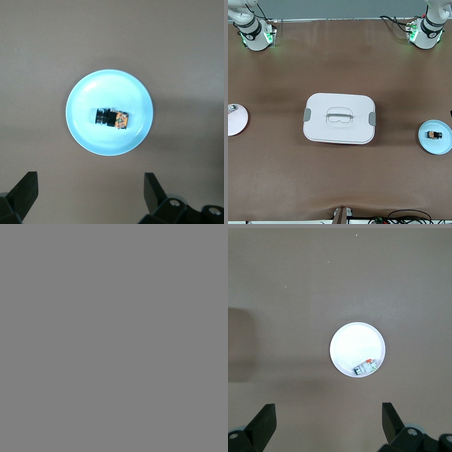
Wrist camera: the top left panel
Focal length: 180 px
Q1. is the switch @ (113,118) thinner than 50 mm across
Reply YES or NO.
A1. YES.

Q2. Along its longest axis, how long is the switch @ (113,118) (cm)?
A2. 6.5 cm.

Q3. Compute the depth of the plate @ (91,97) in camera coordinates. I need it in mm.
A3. 393 mm.

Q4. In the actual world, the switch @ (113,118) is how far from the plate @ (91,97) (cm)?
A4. 6.7 cm.

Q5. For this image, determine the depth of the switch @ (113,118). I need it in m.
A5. 0.376 m.

